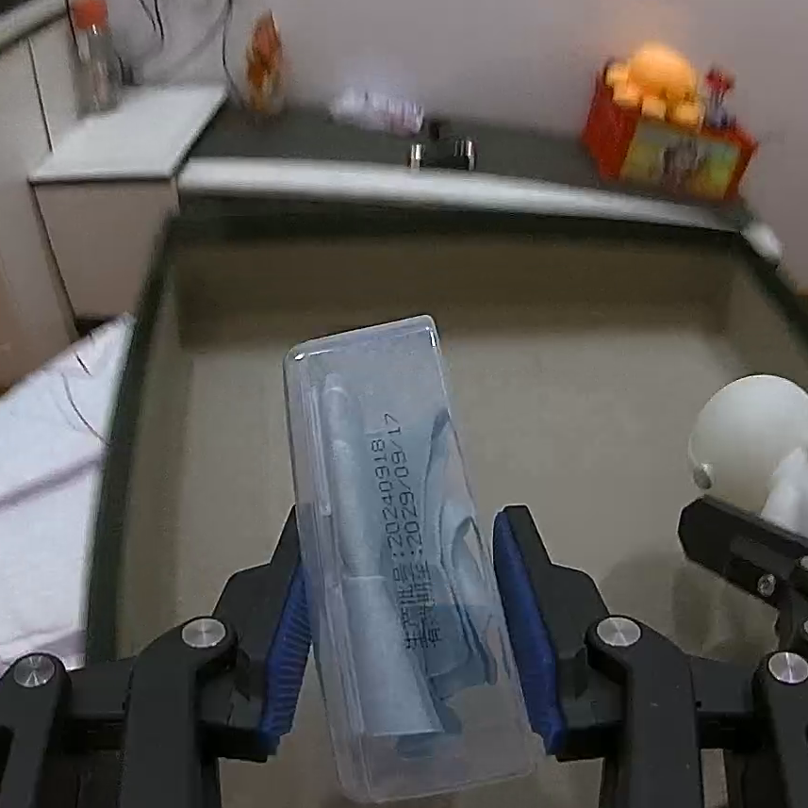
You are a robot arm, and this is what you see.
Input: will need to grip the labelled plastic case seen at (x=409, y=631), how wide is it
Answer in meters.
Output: 0.032m
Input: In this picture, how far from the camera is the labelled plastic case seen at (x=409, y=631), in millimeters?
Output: 89mm
